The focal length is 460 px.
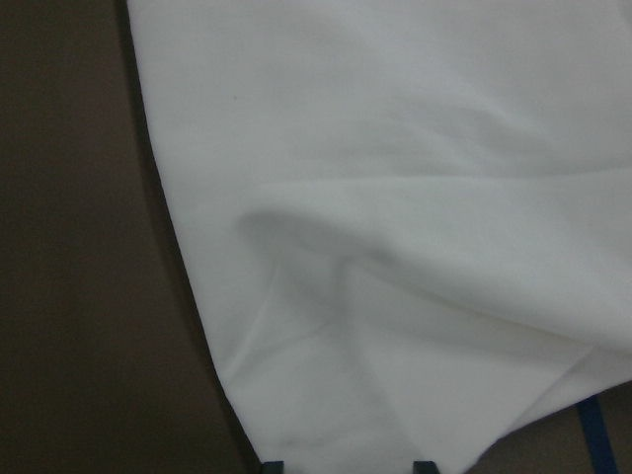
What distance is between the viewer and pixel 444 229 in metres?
0.190

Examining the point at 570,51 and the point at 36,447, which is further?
the point at 570,51

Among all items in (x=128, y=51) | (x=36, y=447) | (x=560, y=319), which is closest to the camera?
(x=36, y=447)

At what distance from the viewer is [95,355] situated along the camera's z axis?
0.563ft

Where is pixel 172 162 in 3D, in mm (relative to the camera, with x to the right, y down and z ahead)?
(-59, -32, 189)

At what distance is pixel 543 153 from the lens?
209 mm

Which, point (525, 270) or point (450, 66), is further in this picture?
point (450, 66)

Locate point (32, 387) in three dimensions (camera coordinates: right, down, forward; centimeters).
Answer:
(-10.4, 5.4, 16.7)

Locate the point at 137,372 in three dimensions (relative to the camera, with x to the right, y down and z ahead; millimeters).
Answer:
(-67, 50, 171)

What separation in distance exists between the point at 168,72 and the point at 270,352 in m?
0.128

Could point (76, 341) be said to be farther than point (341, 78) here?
No

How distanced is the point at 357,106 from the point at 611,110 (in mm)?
124

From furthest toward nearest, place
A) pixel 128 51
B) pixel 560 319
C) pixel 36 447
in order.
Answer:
pixel 128 51
pixel 560 319
pixel 36 447

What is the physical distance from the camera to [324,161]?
196 mm

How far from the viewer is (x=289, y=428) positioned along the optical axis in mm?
168

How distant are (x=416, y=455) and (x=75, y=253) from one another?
15.2 cm

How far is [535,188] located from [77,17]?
222 mm

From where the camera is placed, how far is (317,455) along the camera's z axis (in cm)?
16.7

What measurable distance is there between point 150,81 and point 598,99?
0.208 m

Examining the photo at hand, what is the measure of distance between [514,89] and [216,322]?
0.564 feet

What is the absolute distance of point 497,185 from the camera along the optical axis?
0.203 meters

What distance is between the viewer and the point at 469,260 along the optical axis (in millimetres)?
187

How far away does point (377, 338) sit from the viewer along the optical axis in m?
0.180
